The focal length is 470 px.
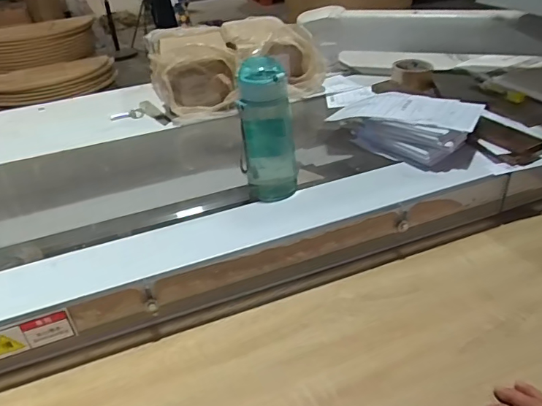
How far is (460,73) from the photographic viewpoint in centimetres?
104.8

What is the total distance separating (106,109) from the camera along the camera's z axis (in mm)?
1041

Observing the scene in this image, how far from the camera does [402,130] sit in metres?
0.749

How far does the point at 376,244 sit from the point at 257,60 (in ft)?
1.047

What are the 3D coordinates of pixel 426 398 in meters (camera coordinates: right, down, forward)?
(0.176, 0.221, 0.536)

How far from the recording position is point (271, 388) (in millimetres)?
563

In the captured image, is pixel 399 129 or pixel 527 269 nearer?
pixel 527 269

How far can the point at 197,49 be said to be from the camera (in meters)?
0.937

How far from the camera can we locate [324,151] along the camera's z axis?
3.455 ft

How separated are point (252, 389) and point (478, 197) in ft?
1.480

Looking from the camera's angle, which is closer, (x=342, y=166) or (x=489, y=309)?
(x=489, y=309)

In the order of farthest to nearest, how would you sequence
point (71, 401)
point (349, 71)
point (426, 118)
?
1. point (349, 71)
2. point (426, 118)
3. point (71, 401)

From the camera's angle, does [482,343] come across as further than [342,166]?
No

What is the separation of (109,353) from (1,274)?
0.557ft

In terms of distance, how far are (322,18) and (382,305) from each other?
0.662m

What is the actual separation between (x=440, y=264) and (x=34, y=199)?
2.294 ft

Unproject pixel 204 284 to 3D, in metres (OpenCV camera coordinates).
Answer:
(-0.087, 0.108, 0.628)

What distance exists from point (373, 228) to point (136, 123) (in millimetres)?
569

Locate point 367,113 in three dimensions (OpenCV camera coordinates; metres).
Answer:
(0.154, -0.144, 0.762)

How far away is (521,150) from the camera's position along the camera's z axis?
28.42 inches

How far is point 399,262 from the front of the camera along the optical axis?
72.1 centimetres

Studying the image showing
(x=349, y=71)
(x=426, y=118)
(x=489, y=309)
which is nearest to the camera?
(x=489, y=309)

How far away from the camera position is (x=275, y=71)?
0.634 metres
